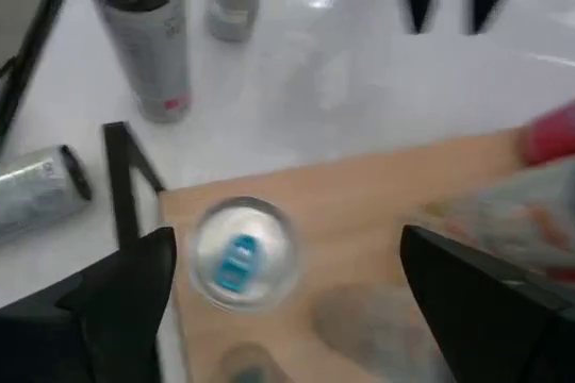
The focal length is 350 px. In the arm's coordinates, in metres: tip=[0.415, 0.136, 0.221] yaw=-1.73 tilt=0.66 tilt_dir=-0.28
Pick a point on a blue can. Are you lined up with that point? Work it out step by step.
Blue can: at (241, 255)
Going straight down, the gripper lands at: (269, 259)
Error right in the picture ≈ -0.013 m
Error up in the picture ≈ 0.001 m
Picture right, in the arm's axes = (cos(yaw), sin(yaw)) = (cos(-1.73), sin(-1.73)) = (-0.159, -0.987)
Picture up, in the arm's axes = (-sin(yaw), cos(yaw)) = (0.987, -0.159)
Move = error right · picture right + error up · picture up = -0.013 · (-0.159, -0.987) + 0.001 · (0.987, -0.159) = (0.003, 0.013) m
Target = tip + move = (0.415, 0.136) + (0.003, 0.013) = (0.418, 0.149) m
Length of the move = √(0.003² + 0.013²) = 0.013 m
Lined up (within 0.02 m)? 0.013 < 0.02, so yes
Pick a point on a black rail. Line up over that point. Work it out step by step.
Black rail: at (124, 171)
Going straight down, the gripper lands at: (269, 259)
Error right in the picture ≈ -0.068 m
Error up in the picture ≈ 0.039 m
Picture right, in the arm's axes = (cos(yaw), sin(yaw)) = (cos(-1.73), sin(-1.73)) = (-0.159, -0.987)
Picture up, in the arm's axes = (-sin(yaw), cos(yaw)) = (0.987, -0.159)
Move = error right · picture right + error up · picture up = -0.068 · (-0.159, -0.987) + 0.039 · (0.987, -0.159) = (0.049, 0.061) m
Target = tip + move = (0.415, 0.136) + (0.049, 0.061) = (0.464, 0.197) m
Length of the move = √(0.049² + 0.061²) = 0.078 m
Lined up already (within 0.02 m)? 0.078 ≥ 0.02, so no
